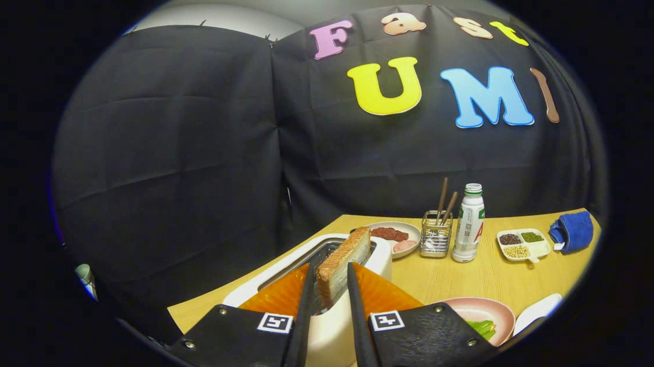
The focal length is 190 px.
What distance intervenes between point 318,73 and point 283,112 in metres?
0.279

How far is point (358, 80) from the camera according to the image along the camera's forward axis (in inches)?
26.98

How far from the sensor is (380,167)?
2.333 feet

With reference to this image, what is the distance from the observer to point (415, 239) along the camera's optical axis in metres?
0.450

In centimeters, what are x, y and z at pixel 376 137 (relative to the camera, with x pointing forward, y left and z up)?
(69.7, -19.3, 20.7)

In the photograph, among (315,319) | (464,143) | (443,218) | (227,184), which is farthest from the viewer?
(227,184)

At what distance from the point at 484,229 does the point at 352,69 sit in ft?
2.881

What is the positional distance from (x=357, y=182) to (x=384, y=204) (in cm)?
15.0

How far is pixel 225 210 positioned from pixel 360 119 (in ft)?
2.225

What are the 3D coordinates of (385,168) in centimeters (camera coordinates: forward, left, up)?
(70.1, -22.5, 6.8)

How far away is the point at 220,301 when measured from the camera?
0.294 metres

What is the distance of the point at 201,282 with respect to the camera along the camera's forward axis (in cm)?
51.3

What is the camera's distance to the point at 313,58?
2.452 feet

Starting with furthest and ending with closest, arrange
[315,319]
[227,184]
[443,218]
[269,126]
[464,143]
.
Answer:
[269,126] → [227,184] → [464,143] → [443,218] → [315,319]

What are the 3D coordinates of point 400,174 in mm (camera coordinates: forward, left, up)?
(675, -278, 41)

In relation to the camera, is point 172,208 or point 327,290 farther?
point 172,208

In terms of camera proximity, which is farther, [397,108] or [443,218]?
[397,108]

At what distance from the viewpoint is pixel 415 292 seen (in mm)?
274

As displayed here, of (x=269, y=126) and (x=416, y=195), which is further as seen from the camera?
(x=269, y=126)

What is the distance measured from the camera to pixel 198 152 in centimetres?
55.5

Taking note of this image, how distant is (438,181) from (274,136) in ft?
2.475

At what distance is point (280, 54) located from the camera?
2.546 feet

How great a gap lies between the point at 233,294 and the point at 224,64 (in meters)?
0.932
